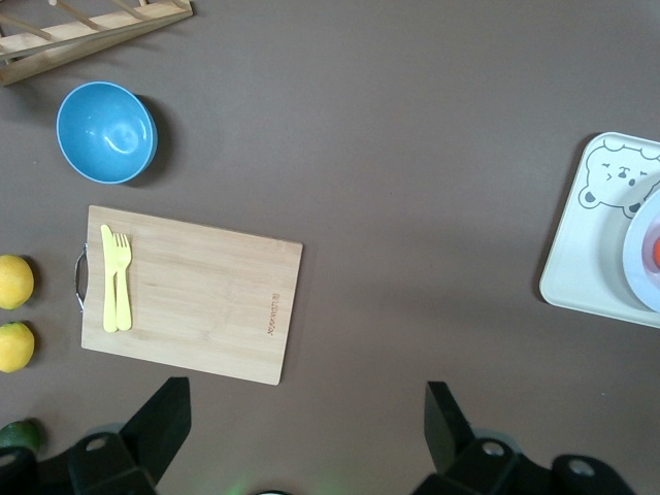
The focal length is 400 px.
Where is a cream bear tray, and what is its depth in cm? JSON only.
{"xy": [585, 278], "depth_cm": 61.5}
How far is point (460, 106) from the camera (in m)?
0.575
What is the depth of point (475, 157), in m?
0.589
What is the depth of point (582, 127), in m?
0.577
